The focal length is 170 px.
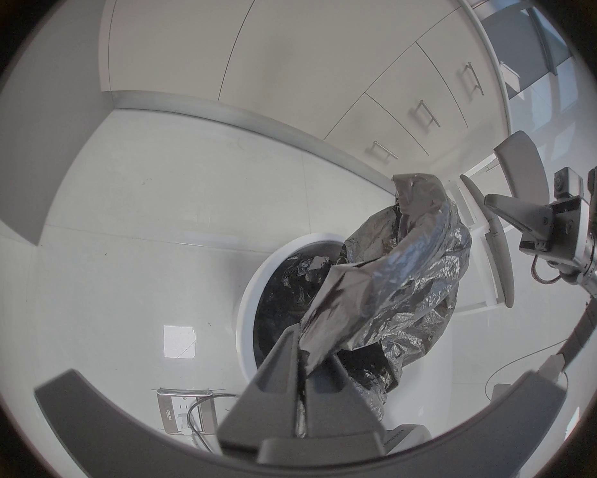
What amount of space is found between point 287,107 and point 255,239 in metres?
0.416

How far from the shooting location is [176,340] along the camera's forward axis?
25.3 cm

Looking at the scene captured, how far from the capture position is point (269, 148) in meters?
0.569

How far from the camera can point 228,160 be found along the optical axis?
465mm

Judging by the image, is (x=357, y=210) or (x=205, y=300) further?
(x=357, y=210)

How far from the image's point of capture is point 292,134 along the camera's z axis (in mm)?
592

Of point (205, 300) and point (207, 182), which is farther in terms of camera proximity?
point (207, 182)

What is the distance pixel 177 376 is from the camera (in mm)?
223

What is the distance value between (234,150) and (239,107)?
0.140 metres

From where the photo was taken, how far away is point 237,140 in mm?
510

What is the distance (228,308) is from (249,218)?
0.767 feet

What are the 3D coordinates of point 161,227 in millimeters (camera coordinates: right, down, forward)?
(-312, -27, 313)

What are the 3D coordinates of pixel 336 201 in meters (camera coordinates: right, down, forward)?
(0.152, -0.148, 0.646)

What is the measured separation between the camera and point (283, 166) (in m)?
0.570

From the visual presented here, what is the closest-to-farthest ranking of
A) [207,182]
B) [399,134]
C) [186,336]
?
1. [186,336]
2. [207,182]
3. [399,134]

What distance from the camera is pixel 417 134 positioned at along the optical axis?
19.62 inches

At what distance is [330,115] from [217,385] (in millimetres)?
786

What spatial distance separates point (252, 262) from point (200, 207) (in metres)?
0.193

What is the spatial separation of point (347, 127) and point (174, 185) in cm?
57.1

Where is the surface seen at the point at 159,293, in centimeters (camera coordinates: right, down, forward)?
(-28.5, 11.1, 26.9)

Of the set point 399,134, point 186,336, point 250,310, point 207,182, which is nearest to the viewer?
point 250,310

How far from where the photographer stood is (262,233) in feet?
1.440

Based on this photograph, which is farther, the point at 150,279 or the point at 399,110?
the point at 399,110
